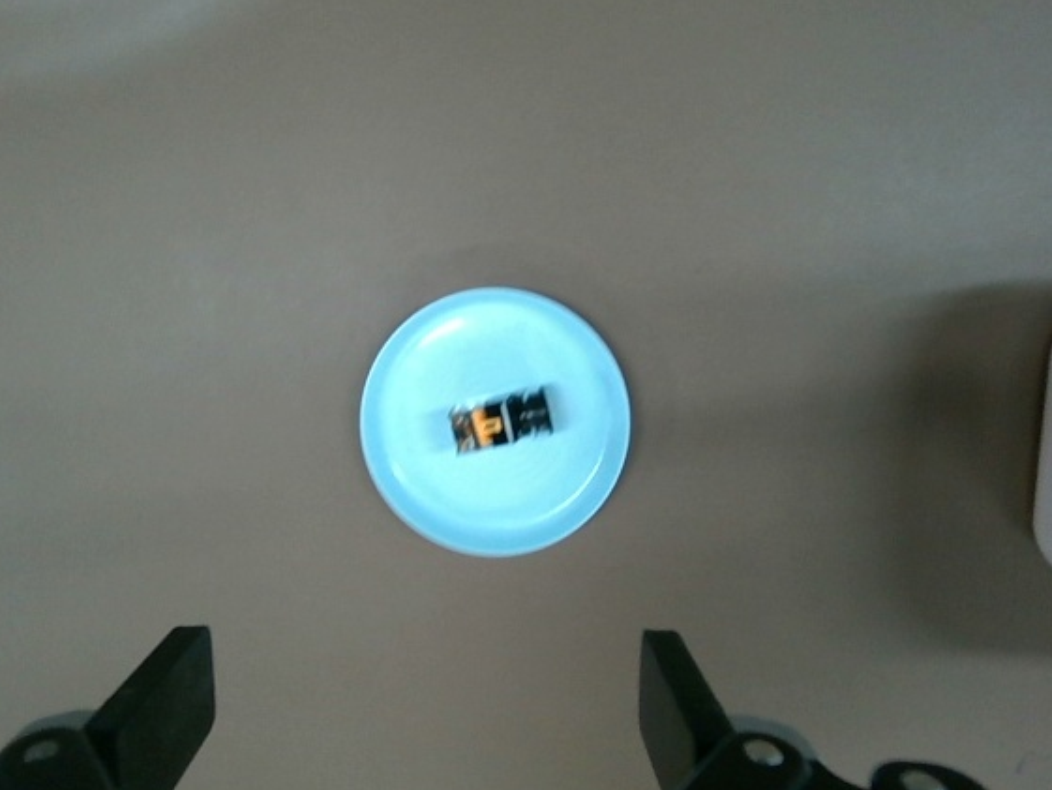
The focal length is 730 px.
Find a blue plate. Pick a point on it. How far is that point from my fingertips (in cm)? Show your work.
Where the fingertips would meet: pixel (427, 669), depth ≈ 16.4 cm
Blue plate: pixel (477, 348), depth ≈ 50.7 cm
Forward = object depth - fingertip depth = 50.7 - 16.4 = 34.3 cm
Right of the fingertips ≈ 1.3 cm
Down from the fingertips ≈ -9.5 cm
Straight-line distance = √(forward² + right² + down²) = √(34.3² + 1.3² + (-9.5)²) = 35.6 cm
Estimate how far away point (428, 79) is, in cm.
49.1
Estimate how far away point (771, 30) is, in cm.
46.6
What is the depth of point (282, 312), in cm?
52.3
